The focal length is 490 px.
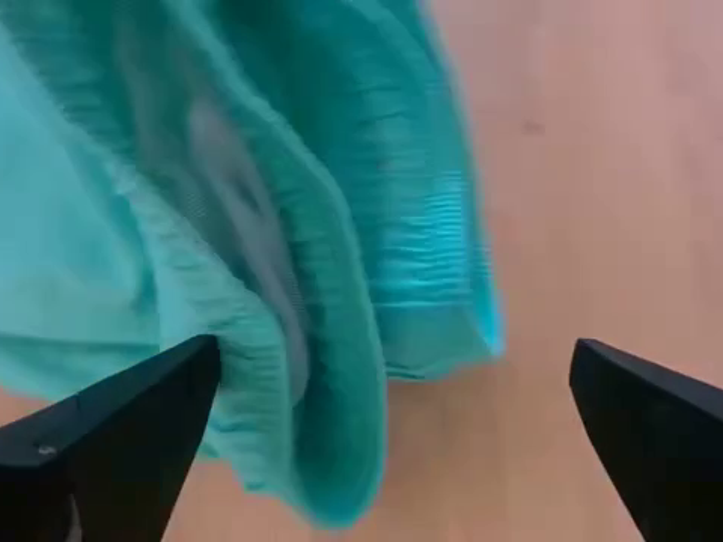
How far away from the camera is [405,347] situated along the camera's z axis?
0.14 m

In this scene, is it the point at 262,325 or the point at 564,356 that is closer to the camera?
the point at 262,325

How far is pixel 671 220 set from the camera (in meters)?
0.19

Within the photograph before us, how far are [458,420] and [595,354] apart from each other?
91 millimetres

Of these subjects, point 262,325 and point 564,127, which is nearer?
point 262,325

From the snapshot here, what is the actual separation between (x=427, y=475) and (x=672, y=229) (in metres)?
0.13

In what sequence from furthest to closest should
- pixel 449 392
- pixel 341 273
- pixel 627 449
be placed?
pixel 449 392 > pixel 341 273 > pixel 627 449

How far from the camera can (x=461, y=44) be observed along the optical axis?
0.20 m

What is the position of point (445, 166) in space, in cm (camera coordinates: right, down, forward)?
(2.3, -2.9, 13.8)

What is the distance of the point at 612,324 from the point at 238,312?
14.1 cm

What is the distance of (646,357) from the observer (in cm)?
17.9

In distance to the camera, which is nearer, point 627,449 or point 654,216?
point 627,449

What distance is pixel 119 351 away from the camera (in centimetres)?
18.1

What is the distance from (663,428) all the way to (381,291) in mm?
76

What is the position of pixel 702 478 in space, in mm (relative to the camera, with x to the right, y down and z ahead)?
(49, 30, 73)

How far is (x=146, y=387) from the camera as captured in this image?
0.08 m

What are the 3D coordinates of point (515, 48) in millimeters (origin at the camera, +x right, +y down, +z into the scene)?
(62, -89, 199)

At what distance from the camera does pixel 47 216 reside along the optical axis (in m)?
0.18

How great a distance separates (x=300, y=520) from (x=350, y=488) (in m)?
0.06

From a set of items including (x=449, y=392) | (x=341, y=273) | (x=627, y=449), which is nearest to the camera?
(x=627, y=449)

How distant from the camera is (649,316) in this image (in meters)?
0.18

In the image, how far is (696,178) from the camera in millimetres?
188

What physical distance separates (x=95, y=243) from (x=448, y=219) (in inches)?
5.19
